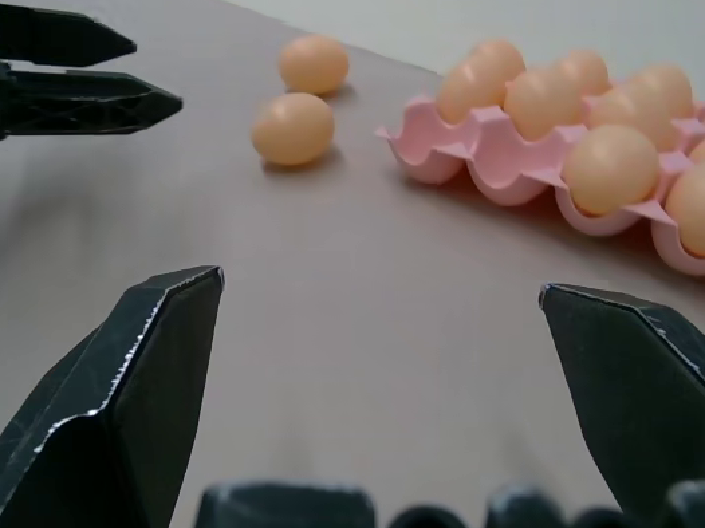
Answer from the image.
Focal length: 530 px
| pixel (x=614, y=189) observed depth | 228 mm |
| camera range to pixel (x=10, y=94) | 211 mm |
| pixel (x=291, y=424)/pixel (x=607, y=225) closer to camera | pixel (x=291, y=424) |
